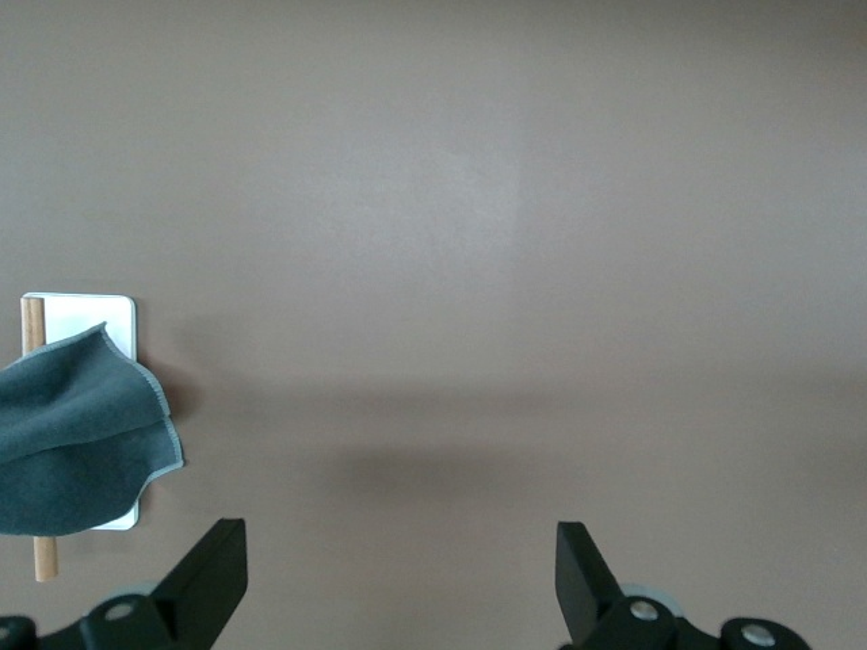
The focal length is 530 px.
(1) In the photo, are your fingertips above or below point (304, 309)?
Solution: The fingertips appear below point (304, 309) in the photo.
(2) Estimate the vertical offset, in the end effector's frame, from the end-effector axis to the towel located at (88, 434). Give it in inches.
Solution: The up/down offset of the towel located at (88, 434) from the tool axis, in the end effector's frame, is 2.0 inches down.
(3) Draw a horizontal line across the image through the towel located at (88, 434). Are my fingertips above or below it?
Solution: In the image, the fingertips are below the towel located at (88, 434).
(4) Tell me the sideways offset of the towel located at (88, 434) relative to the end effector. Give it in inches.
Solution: In the left-right direction, the towel located at (88, 434) is displaced from the claw by 11.4 inches to the left.
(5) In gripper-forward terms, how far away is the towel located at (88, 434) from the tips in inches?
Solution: Counting only the direction the gripper points, the towel located at (88, 434) is ahead of the jaw tips by 11.0 inches.
